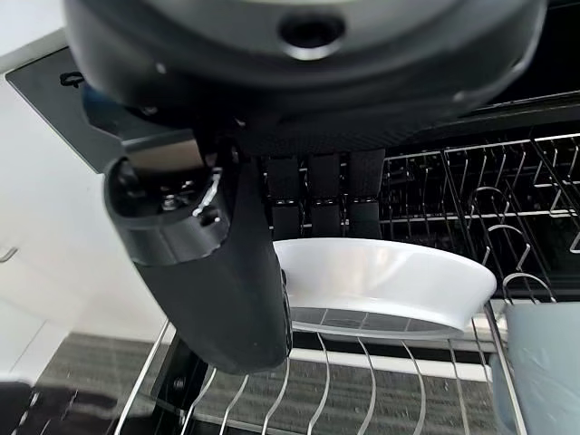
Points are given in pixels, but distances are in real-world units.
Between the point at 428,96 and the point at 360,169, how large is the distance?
6.1cm

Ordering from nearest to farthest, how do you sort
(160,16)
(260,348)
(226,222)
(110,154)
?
(160,16), (226,222), (260,348), (110,154)

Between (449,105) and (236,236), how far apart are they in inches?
2.02

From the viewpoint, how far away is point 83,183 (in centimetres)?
28.2

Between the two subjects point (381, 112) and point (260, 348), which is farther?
point (260, 348)

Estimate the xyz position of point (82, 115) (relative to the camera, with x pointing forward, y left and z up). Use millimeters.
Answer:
(209, 157, 85)

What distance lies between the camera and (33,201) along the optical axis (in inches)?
12.88

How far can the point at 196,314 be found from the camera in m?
0.07

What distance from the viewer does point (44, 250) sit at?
0.43 meters

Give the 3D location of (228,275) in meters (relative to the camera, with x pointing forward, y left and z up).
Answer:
(0.069, 0.015, -0.012)

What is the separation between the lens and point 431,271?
0.12m

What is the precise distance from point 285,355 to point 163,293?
2.25 inches

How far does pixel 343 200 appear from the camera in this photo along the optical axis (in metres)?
0.13

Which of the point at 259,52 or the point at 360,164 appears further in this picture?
the point at 360,164

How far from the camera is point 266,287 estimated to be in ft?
0.27

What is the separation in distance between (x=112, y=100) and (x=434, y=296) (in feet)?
0.45

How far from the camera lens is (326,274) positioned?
12.3cm
